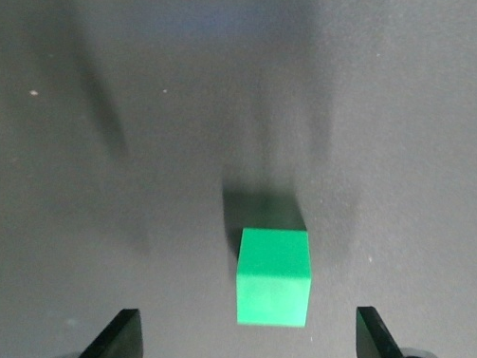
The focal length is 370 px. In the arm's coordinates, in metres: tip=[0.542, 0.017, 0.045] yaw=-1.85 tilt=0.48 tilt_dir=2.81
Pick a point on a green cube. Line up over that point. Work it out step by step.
Green cube: at (273, 269)
Spot straight below the gripper: (252, 301)
Offset right in the picture ≈ 0.010 m
Offset up in the picture ≈ 0.015 m
Picture right, in the arm's axes = (cos(yaw), sin(yaw)) = (cos(-1.85), sin(-1.85)) = (-0.276, -0.961)
Picture up, in the arm's axes = (-sin(yaw), cos(yaw)) = (0.961, -0.276)
Move = offset right × picture right + offset up × picture up = 0.010 × (-0.276, -0.961) + 0.015 × (0.961, -0.276) = (0.012, -0.014) m
Goal = tip + move = (0.542, 0.017) + (0.012, -0.014) = (0.554, 0.003) m
Distance to move = √(0.012² + (-0.014)²) = 0.018 m
Already lined up (within 0.02 m)? 0.018 < 0.02, so yes
